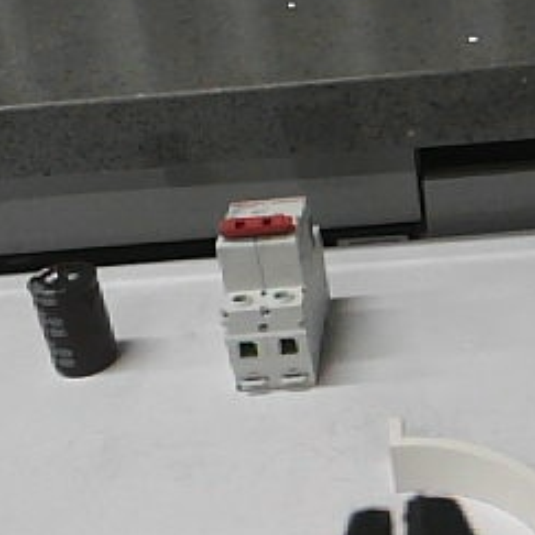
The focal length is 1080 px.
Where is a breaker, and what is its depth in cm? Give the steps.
Location: (267, 238)
Opposite edges: (267, 201), (281, 388)
Apparent size = √((281 − 267)² + (388 − 201)²) = 188 px
True size ≈ 8.2 cm
Distance from the camera = focal length × true size / apparent size = 1080 × 8.2 / 188 = 47.1 cm
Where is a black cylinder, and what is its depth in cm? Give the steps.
Location: (67, 296)
Opposite edges: (58, 264), (89, 374)
Apparent size = √((89 − 58)² + (374 − 264)²) = 114 px
True size ≈ 5.2 cm
Distance from the camera = focal length × true size / apparent size = 1080 × 5.2 / 114 = 49.3 cm
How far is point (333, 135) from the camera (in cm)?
54.9
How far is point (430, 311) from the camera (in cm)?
52.1
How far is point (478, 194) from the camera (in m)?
0.585
